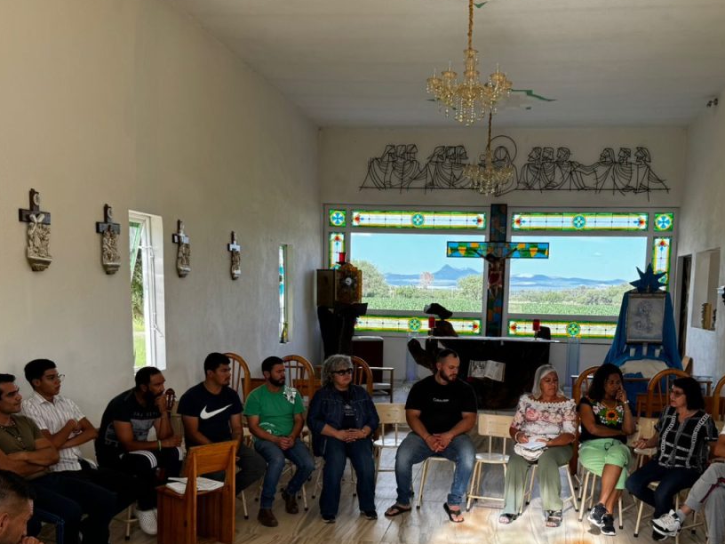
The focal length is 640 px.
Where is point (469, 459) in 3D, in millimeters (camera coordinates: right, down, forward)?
(718, 1247, 4244)

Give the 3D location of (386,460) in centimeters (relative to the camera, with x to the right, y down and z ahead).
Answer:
(22, 161, 549)

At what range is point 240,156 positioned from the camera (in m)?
6.77

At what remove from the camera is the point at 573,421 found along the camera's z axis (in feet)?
14.0

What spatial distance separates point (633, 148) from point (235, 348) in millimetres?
6396

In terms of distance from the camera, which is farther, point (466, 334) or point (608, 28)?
point (466, 334)

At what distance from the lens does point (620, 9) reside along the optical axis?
505 cm

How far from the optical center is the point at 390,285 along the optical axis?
33.5 ft

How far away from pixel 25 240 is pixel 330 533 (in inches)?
96.9

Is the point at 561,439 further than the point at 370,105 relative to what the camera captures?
No

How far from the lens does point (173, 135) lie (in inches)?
210

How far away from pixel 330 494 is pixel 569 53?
4655 mm

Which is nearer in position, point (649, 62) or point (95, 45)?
point (95, 45)

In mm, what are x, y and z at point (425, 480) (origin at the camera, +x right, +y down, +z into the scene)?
(460, 1514, 4649)

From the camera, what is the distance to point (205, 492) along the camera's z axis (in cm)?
356

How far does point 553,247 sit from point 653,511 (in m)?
5.86

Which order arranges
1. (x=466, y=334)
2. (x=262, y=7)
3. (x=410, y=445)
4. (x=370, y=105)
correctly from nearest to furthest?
(x=410, y=445), (x=262, y=7), (x=370, y=105), (x=466, y=334)

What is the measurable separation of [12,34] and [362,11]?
107 inches

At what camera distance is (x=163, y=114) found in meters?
5.14

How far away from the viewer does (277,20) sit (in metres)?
5.63

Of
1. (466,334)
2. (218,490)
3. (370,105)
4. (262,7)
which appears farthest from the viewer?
(466,334)

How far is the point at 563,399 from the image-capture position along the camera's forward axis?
4353 millimetres

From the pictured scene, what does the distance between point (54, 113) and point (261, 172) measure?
3.62 meters
